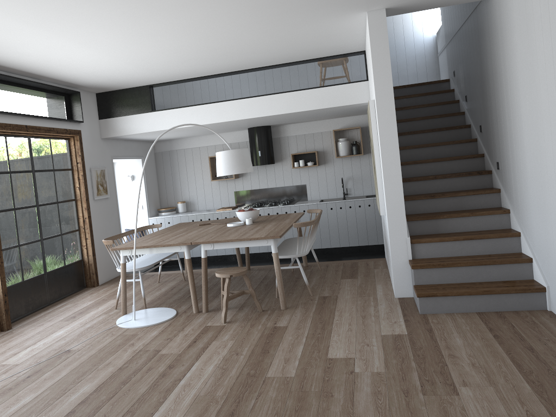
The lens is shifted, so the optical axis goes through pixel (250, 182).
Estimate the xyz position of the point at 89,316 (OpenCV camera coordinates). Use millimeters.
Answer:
(-1784, 1488, 5349)

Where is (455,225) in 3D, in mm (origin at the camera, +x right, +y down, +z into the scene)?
(2095, 437, 4901)

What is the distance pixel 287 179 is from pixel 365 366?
5.54 metres

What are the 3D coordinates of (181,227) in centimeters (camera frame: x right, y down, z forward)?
(-92, 61, 645)

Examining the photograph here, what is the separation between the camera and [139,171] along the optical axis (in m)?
8.71

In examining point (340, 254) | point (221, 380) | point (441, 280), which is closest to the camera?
point (221, 380)

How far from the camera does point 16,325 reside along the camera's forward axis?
5.30 metres

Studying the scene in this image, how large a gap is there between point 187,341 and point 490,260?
2.81 m

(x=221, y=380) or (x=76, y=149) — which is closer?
(x=221, y=380)

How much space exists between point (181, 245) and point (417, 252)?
2400 millimetres

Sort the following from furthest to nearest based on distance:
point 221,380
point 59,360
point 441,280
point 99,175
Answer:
point 99,175 > point 441,280 > point 59,360 > point 221,380

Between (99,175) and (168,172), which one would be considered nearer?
(99,175)

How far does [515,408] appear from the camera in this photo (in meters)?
2.59

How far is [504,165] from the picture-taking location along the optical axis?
16.0 feet

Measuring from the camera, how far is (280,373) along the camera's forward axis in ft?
11.0

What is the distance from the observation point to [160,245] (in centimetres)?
503

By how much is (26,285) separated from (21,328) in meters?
0.67

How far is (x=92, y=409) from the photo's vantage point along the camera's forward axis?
10.2ft

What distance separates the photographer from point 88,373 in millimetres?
3715

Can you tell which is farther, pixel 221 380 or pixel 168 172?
pixel 168 172

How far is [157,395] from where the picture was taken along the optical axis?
3.22m

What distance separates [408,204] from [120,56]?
3597mm

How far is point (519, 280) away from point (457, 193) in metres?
1.17
